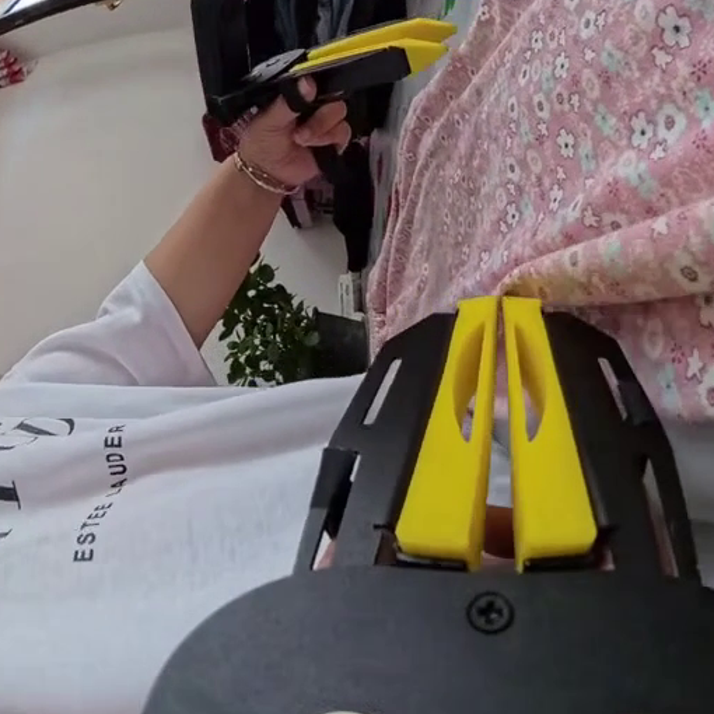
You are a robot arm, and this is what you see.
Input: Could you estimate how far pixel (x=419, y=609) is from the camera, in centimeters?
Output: 4.9 cm
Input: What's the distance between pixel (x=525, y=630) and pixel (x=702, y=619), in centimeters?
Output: 2.6 cm
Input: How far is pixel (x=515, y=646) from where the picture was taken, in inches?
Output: 1.6 in
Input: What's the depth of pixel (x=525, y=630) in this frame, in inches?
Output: 1.7 in
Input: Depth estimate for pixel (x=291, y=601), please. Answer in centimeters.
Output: 5.4 cm
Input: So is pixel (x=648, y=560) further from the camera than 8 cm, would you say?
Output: nope
